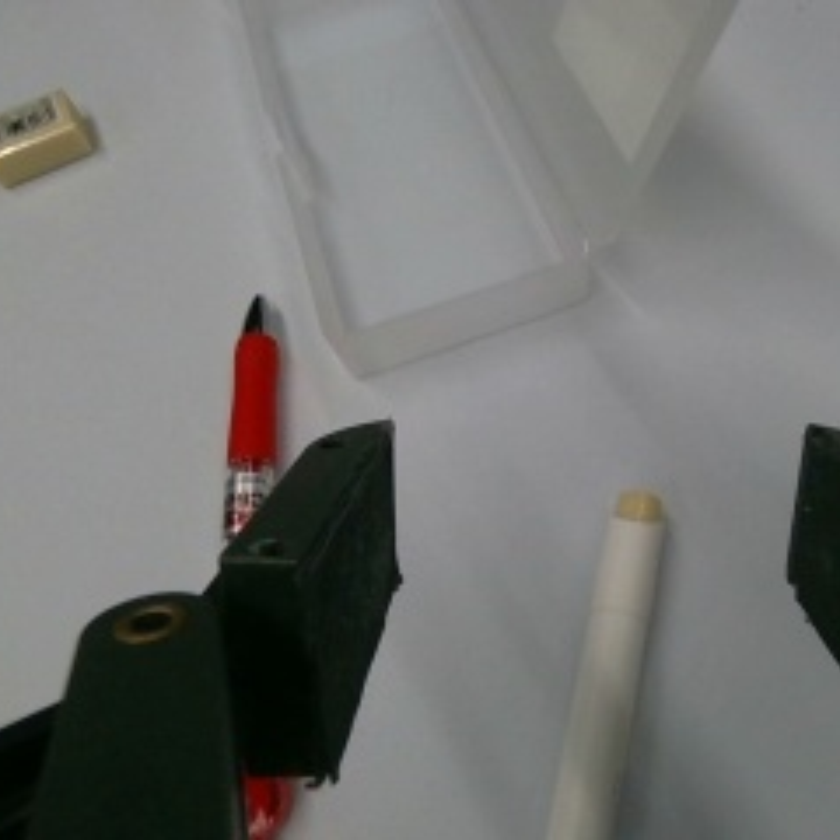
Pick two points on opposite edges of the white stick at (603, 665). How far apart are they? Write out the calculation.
Real size ≈ 1.3 cm
Opposite edges: (580, 661), (642, 673)
Apparent size = √((642 − 580)² + (673 − 661)²) = 63 px
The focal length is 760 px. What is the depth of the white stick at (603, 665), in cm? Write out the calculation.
Depth = focal length × real size ÷ apparent size = 760 × 1.3 ÷ 63 = 15.7 cm
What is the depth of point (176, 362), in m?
0.217
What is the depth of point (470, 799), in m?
0.156
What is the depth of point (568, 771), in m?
0.151
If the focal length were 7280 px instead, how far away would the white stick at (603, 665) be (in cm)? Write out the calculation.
Depth = focal length × real size ÷ apparent size = 7280 × 1.3 ÷ 63 = 150.2 cm
